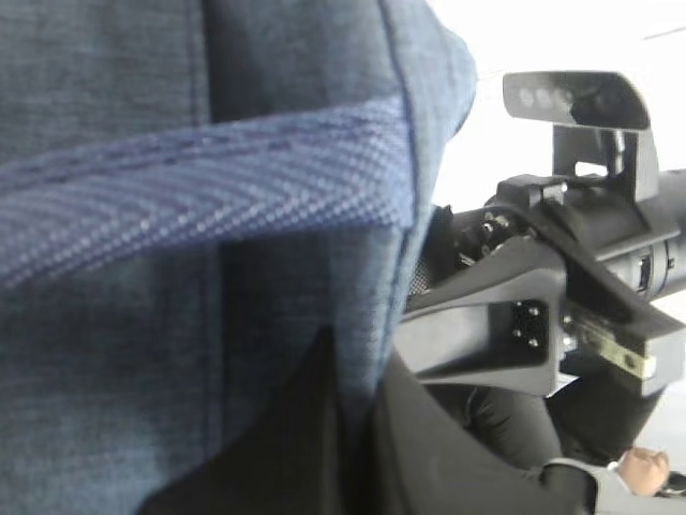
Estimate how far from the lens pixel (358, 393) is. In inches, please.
around 3.5 in
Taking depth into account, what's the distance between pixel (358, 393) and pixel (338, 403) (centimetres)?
around 0.5 cm
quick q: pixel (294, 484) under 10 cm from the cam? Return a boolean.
true
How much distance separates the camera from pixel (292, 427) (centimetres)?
around 7.8 cm
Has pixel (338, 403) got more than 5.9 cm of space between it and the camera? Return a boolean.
true
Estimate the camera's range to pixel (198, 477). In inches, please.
around 2.6 in
